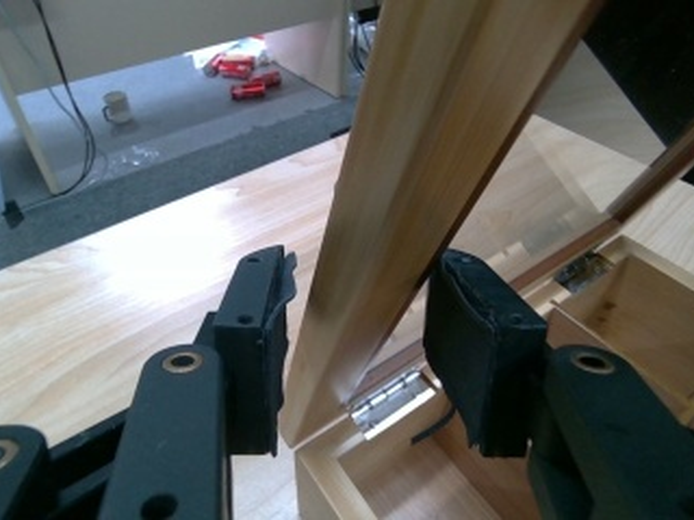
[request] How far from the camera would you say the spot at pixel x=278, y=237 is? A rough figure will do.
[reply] around 38 cm
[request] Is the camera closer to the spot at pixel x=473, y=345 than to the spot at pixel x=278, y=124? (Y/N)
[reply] Y
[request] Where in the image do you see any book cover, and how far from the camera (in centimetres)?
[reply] I can't spot any book cover.
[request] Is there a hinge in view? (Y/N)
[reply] Y
